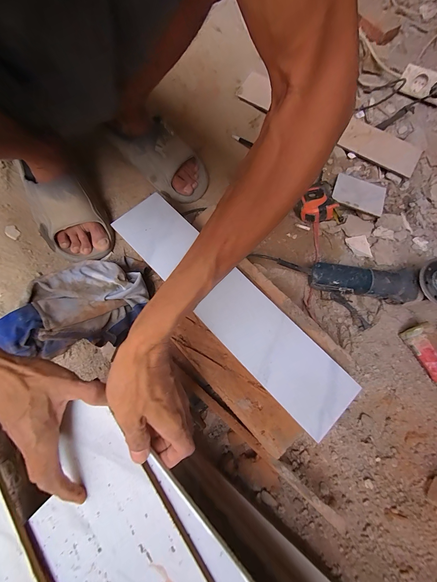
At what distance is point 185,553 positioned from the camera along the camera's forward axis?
9.87 inches

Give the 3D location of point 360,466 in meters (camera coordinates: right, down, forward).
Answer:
(0.243, 0.301, 0.416)

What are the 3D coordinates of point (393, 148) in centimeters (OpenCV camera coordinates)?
(44.7, -36.4, 61.9)

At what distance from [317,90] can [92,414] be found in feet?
1.280

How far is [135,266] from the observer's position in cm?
51.8

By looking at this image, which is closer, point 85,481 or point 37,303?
point 85,481

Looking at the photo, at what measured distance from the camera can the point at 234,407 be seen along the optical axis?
367 mm

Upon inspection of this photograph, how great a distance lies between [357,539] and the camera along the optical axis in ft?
1.208

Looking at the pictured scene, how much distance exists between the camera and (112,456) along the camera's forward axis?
0.910 ft

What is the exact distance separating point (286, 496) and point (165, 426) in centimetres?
29.3

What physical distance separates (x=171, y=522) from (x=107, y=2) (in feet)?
1.627

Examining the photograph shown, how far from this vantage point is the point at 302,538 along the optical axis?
36.8cm

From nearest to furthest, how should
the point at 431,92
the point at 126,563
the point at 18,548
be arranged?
the point at 126,563 → the point at 18,548 → the point at 431,92

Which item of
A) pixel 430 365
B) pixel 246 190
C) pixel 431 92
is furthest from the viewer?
pixel 431 92

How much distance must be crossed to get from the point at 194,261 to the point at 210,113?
0.623 m

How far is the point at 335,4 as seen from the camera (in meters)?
0.165

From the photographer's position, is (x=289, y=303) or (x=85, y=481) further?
(x=289, y=303)

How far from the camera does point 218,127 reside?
0.641 meters

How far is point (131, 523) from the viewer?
0.886 ft

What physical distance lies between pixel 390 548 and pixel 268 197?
54.3 cm

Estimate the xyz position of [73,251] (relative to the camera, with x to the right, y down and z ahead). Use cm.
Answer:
(-29.1, -7.9, 48.7)

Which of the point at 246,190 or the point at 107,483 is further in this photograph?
the point at 107,483

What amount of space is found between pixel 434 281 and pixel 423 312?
12.2 centimetres
